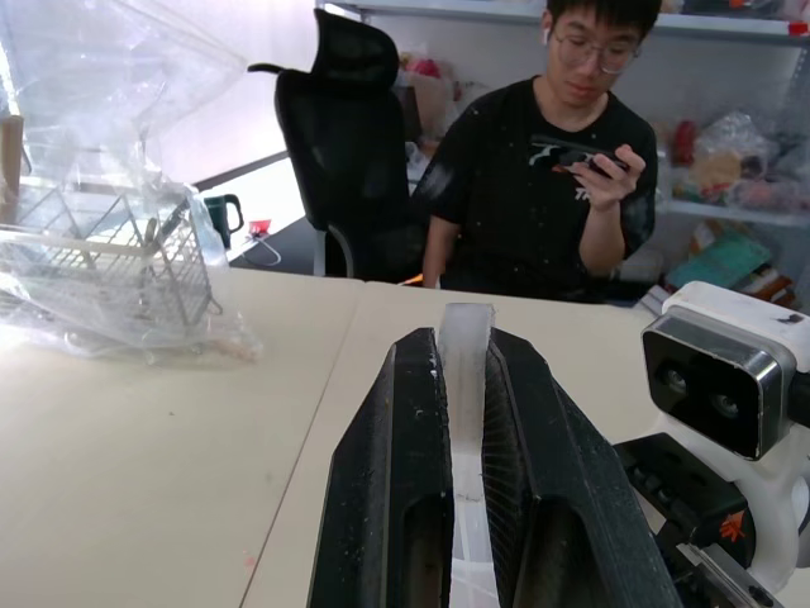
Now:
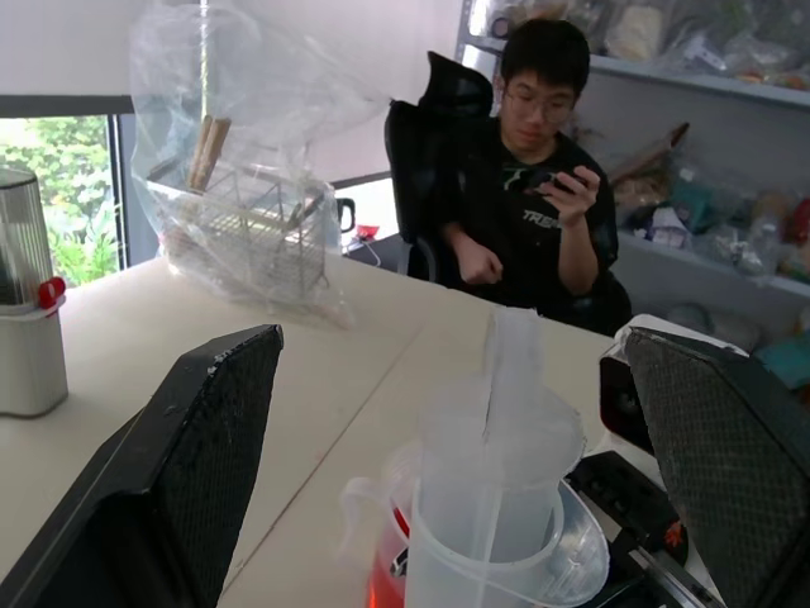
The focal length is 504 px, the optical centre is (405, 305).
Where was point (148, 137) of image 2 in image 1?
out of view
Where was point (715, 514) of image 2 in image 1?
on the gripper
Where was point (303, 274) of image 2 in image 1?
[183, 305]
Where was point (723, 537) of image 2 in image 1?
on the gripper
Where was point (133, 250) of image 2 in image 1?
out of view
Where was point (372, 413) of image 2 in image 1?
[311, 470]
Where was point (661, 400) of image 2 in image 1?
on the gripper
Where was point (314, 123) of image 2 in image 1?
[151, 106]
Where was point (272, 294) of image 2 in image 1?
[147, 340]
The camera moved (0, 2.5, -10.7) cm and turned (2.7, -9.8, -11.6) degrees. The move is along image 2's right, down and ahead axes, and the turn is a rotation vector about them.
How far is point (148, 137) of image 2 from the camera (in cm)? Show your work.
Match in image 1: out of view, so can't triangulate
Estimated depth: about 52.2 cm
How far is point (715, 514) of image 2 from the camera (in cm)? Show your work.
Match in image 1: it moves with the camera, so can't triangulate
Estimated depth: about 7.3 cm
